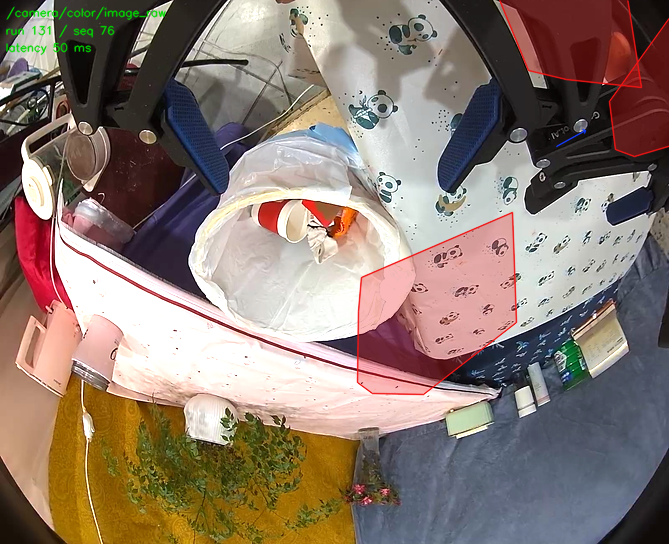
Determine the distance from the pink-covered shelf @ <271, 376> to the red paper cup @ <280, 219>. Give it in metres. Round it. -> 0.29 m.
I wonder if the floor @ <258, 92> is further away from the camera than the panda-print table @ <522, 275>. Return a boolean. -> True
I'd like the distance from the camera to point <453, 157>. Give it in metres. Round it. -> 0.09 m.
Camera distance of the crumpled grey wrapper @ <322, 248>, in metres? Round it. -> 0.41 m.
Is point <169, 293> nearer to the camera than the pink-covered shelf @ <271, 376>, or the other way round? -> Point <169, 293>.
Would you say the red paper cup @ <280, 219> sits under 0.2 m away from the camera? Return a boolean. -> False
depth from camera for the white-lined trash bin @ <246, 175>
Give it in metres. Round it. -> 0.24 m.
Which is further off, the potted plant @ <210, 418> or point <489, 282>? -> The potted plant @ <210, 418>.
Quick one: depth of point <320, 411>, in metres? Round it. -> 0.67 m.
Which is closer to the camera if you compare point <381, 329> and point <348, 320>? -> Point <348, 320>.
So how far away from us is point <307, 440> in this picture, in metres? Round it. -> 0.97 m.
